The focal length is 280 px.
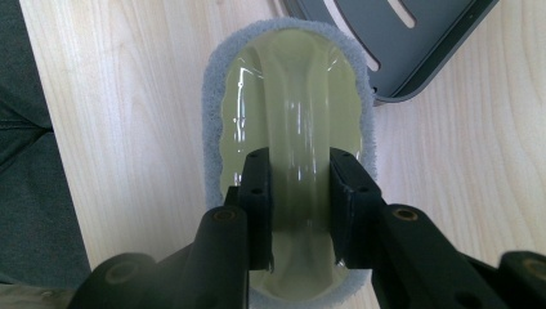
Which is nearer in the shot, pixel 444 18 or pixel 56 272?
pixel 444 18

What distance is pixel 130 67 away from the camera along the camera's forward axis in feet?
0.70

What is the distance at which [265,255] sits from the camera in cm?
8.0

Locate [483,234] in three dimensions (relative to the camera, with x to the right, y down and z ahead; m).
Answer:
(0.172, 0.066, 0.227)

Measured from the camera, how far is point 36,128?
0.34m

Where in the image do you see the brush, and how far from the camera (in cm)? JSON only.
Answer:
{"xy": [290, 116], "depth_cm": 9.1}

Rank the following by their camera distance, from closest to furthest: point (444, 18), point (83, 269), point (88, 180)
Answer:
point (444, 18)
point (88, 180)
point (83, 269)

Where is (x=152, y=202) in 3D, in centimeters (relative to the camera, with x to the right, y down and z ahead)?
(-9.8, 4.0, 22.8)

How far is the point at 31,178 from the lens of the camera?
307 millimetres

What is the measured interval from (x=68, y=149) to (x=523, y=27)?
0.36 meters

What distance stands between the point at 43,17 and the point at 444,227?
35.5cm

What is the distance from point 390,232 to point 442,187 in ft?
0.63

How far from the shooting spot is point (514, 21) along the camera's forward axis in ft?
0.68

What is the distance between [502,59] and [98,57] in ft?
1.01

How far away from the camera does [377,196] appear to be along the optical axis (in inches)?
2.94

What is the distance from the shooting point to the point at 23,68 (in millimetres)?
296

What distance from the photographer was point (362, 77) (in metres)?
0.13
